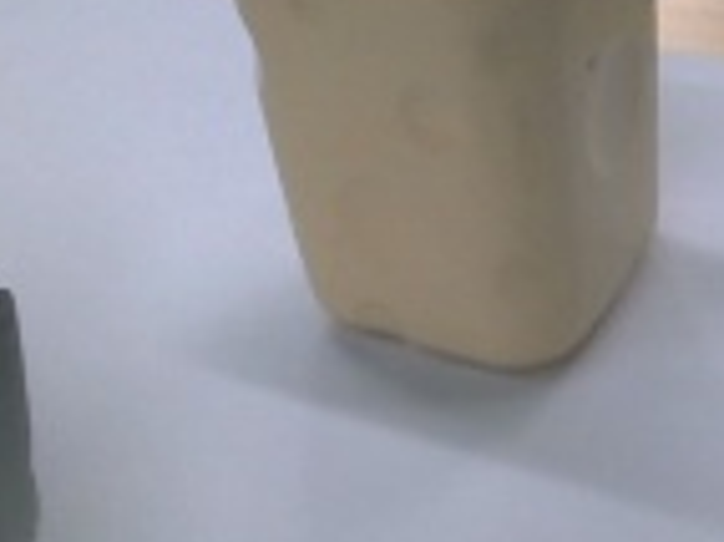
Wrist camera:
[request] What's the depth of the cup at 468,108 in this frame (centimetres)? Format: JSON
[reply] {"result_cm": 22.8}
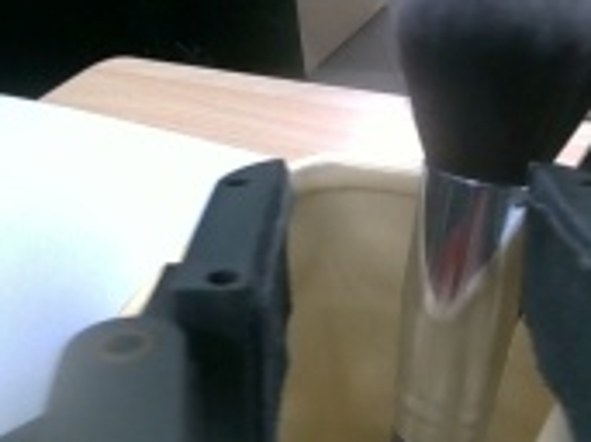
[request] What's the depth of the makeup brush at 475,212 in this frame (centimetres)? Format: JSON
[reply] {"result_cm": 10.5}
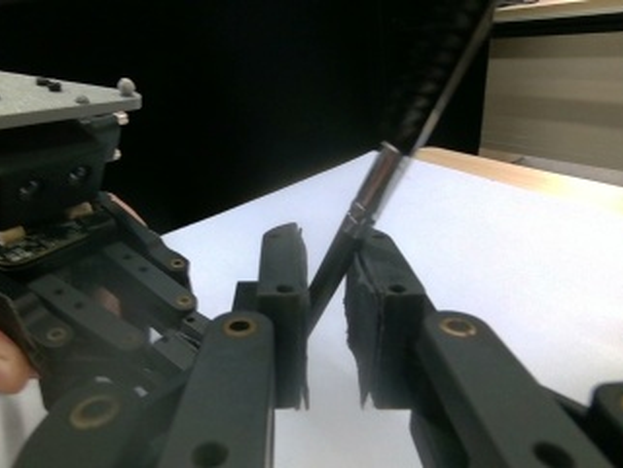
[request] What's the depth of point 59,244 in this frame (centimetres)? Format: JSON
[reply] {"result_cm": 15.0}
